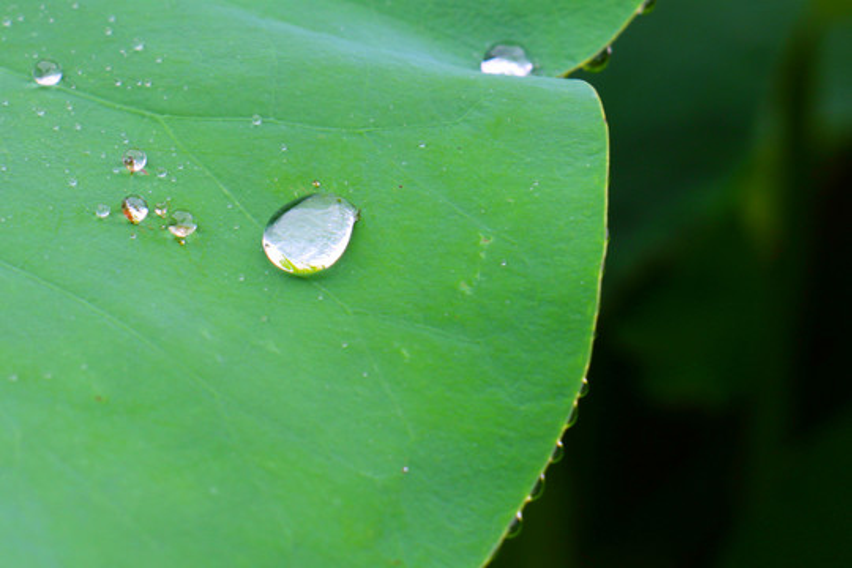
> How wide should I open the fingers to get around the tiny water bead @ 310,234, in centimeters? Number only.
1.0
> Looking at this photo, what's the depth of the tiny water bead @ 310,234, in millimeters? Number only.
187
